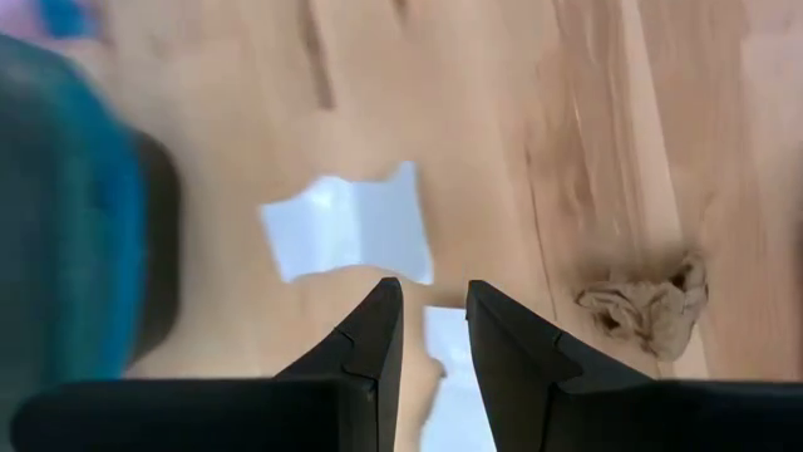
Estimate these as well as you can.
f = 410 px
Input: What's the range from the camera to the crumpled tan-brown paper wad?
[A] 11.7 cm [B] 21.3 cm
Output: B
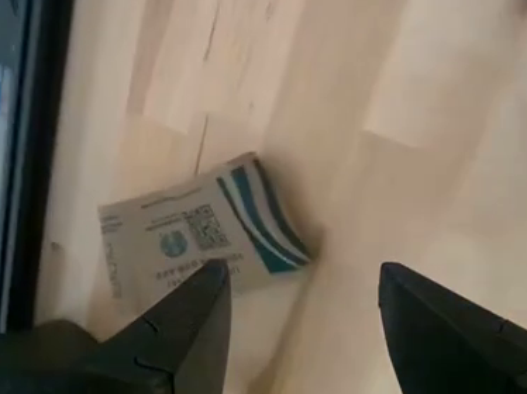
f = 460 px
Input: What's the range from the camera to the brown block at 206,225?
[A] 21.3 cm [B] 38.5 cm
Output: A
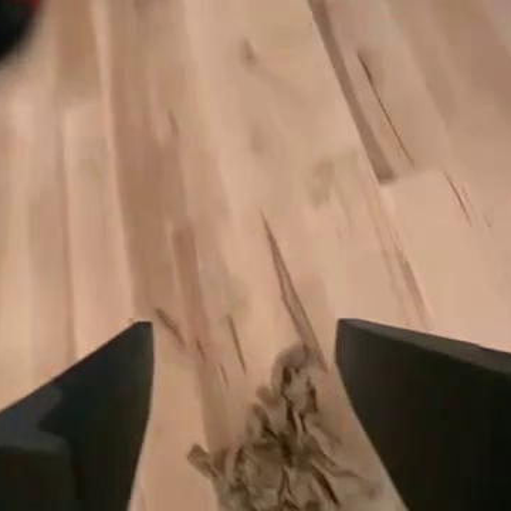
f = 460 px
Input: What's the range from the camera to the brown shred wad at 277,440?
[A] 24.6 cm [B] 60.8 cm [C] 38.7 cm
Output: A
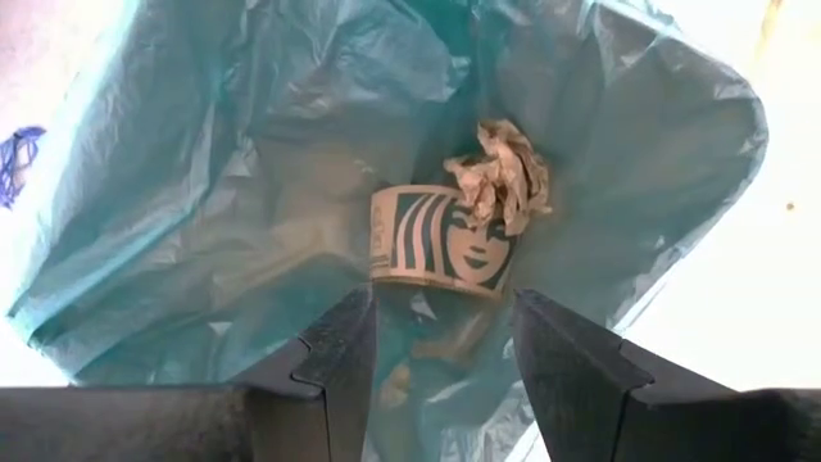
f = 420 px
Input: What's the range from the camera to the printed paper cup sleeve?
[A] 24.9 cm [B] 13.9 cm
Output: A
